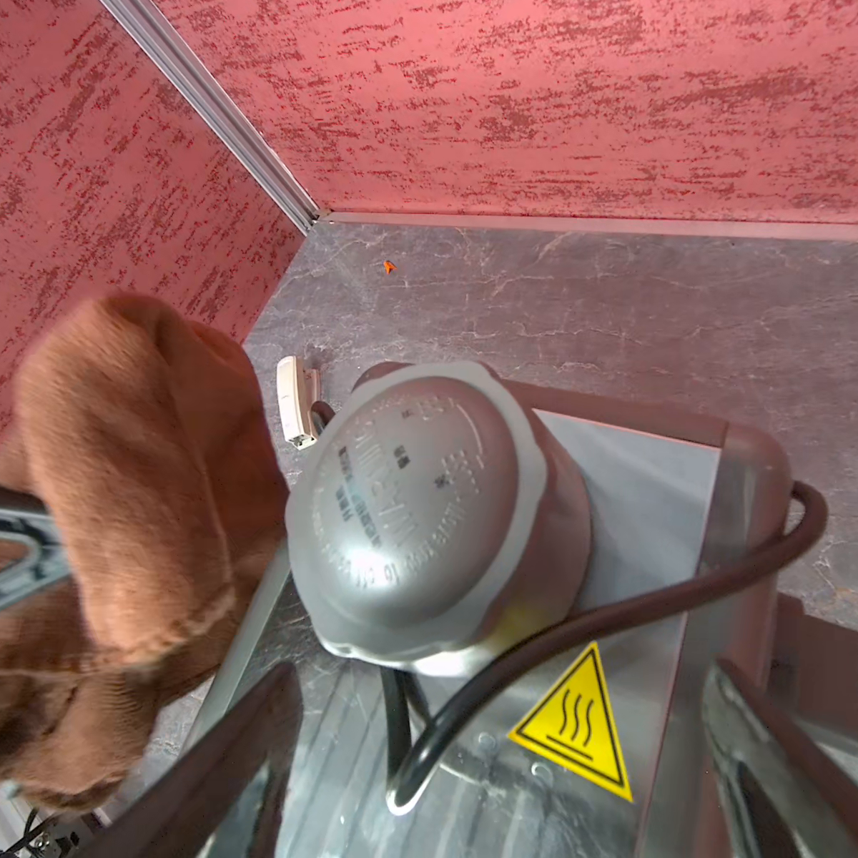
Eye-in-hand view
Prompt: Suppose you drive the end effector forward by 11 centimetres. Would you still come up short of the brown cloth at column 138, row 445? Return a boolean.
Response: False

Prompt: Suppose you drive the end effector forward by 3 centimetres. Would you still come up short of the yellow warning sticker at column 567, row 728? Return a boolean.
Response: False

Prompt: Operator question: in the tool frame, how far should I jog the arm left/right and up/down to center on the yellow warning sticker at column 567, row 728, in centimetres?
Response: Move 1.8 centimetres to the right and 3.3 centimetres down.

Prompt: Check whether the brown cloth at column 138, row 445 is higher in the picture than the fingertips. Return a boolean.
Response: True.

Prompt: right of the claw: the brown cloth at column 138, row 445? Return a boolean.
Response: False

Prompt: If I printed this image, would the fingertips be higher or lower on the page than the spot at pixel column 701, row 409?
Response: The fingertips are lower in the image.

